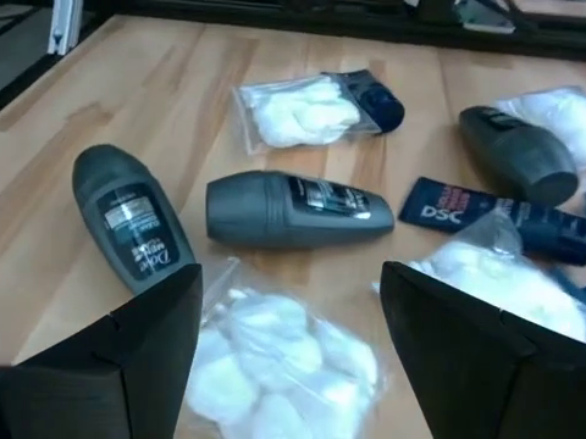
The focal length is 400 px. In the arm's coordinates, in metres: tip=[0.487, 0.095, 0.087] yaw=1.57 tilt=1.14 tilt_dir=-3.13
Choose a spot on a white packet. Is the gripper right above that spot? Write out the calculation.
White packet: pixel (285, 348)
Going straight down, the gripper lands at: (293, 403)
Offset right in the image ≈ -0.003 m
Offset up in the image ≈ 0.023 m
Image right, in the arm's axes = (cos(yaw), sin(yaw)) = (cos(1.57), sin(1.57)) = (0.001, 1.000)
Image up, in the arm's axes = (-sin(yaw), cos(yaw)) = (-1.000, 0.001)
Move = offset right × image right + offset up × image up = -0.003 × (0.001, 1.000) + 0.023 × (-1.000, 0.001) = (-0.023, -0.003) m
Target = tip + move = (0.487, 0.095) + (-0.023, -0.003) = (0.464, 0.092) m
Distance to move = √((-0.023)² + (-0.003)²) = 0.023 m
Lined up (within 0.02 m)? 0.023 ≥ 0.02, so no
